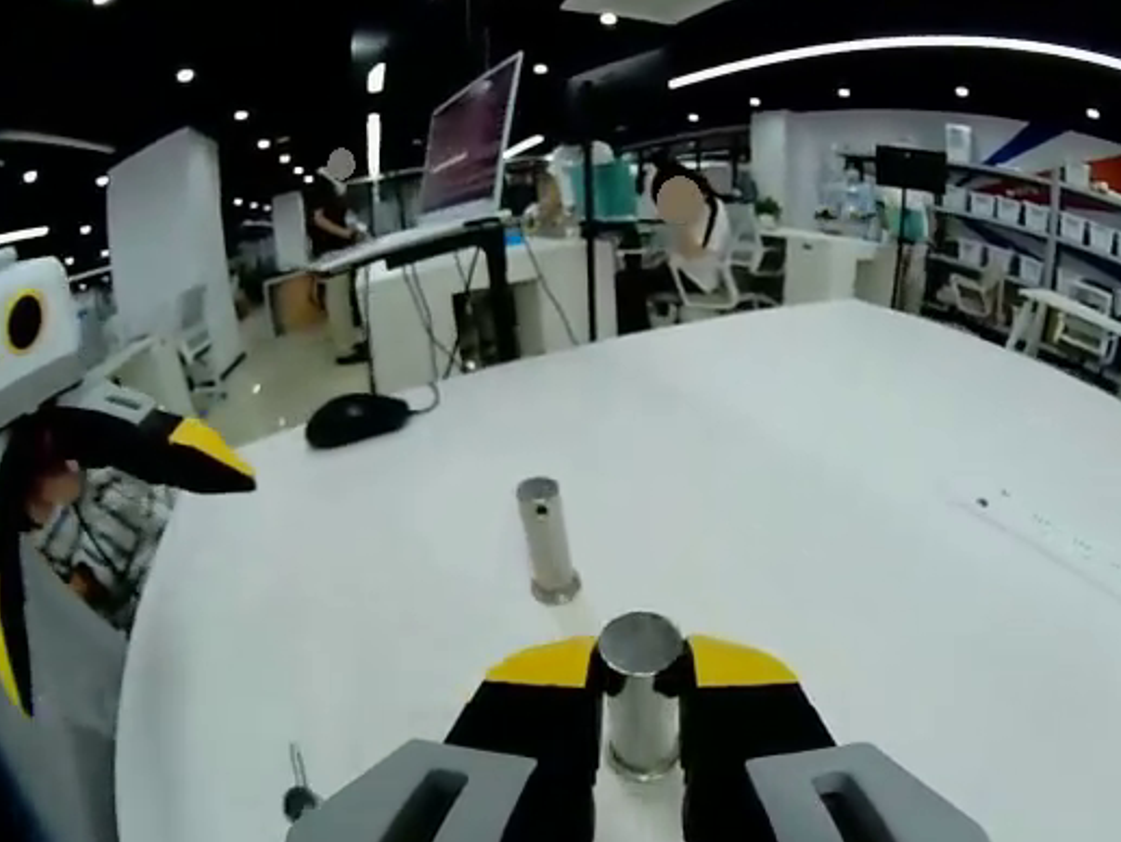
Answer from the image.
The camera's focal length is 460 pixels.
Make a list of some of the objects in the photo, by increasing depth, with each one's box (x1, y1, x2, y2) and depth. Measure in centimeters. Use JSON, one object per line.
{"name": "black computer mouse", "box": [306, 393, 412, 449], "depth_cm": 36.8}
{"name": "computer monitor", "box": [418, 52, 523, 226], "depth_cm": 57.0}
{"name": "green potted plant", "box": [755, 195, 781, 228], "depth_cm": 372.5}

